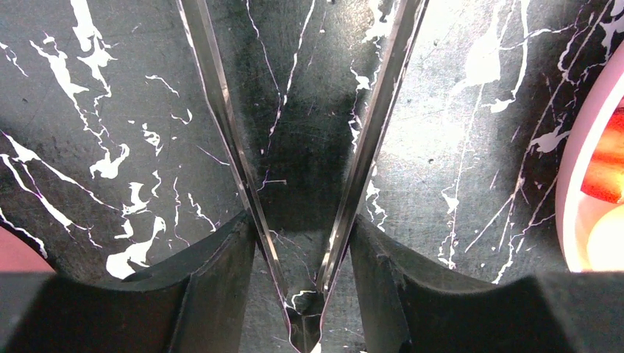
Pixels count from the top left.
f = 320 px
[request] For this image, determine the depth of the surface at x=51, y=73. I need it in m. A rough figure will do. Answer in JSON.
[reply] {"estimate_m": 0.12}
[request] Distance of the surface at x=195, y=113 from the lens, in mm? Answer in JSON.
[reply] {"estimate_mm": 127}
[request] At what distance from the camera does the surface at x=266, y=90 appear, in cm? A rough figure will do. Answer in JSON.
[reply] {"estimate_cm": 12}
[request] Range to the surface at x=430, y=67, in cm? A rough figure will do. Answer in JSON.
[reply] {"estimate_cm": 12}
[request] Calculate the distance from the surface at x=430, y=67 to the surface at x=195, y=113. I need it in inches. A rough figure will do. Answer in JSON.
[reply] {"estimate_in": 4}
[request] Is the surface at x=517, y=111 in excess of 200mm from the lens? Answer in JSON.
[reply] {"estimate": false}
